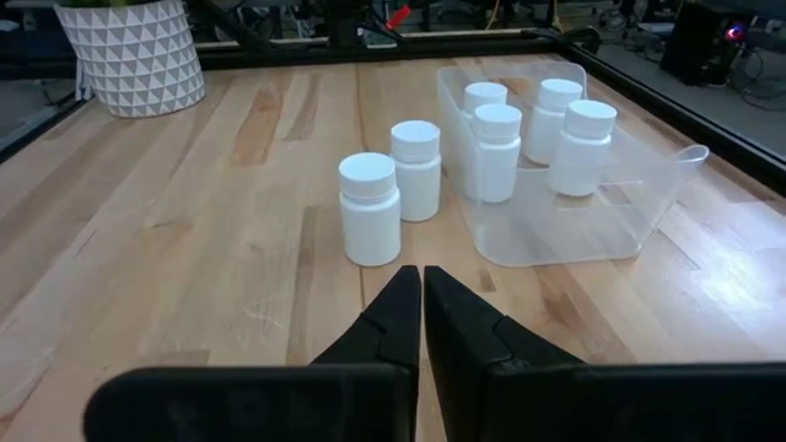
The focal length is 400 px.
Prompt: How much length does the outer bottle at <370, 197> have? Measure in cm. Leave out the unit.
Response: 7.7

